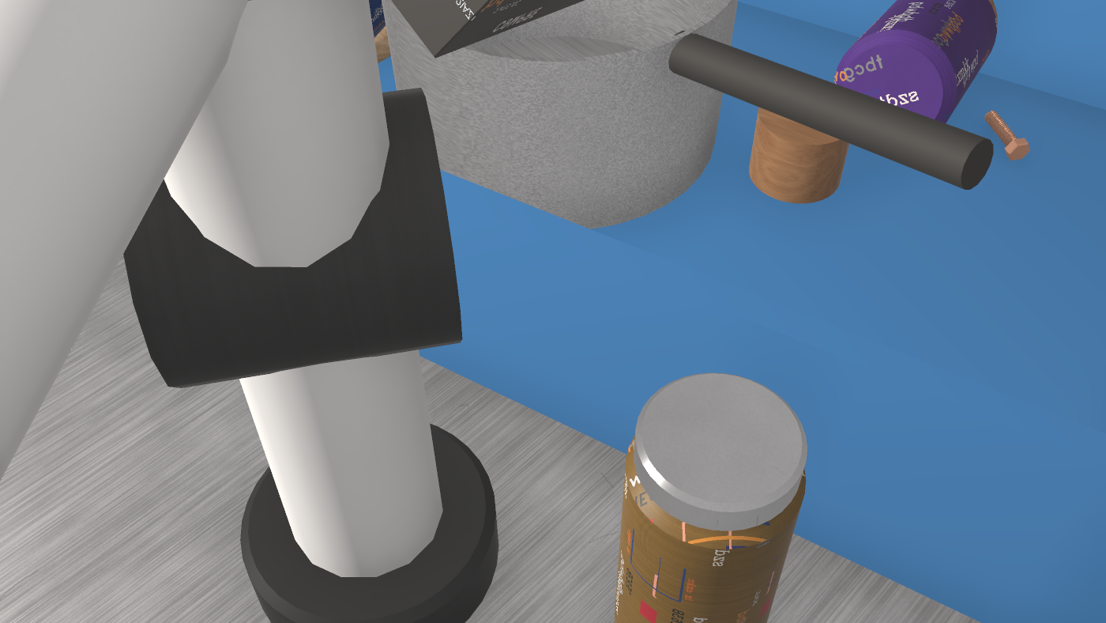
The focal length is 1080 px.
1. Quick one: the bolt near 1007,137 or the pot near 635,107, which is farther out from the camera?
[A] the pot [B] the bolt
[B] the bolt
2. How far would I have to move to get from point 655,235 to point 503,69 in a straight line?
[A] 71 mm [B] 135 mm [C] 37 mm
[B] 135 mm
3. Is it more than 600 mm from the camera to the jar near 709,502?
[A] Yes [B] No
[B] No
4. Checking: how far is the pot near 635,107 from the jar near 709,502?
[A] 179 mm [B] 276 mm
[B] 276 mm
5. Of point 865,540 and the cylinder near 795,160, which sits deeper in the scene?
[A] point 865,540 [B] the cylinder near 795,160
[B] the cylinder near 795,160
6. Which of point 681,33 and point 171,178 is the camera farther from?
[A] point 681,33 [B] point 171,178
[A] point 681,33
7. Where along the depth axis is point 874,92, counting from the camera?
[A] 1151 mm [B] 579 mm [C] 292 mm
[B] 579 mm
